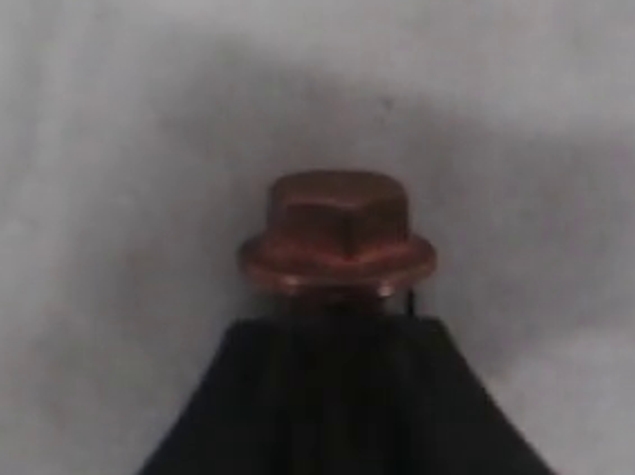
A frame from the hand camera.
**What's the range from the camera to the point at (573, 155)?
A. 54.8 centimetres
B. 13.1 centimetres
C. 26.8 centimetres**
B

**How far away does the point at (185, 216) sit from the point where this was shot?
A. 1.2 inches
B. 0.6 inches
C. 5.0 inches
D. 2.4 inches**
C

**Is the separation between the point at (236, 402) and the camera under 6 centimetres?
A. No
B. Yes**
A

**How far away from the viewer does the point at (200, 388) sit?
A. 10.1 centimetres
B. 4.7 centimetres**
A

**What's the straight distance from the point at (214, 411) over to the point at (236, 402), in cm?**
0.2 centimetres

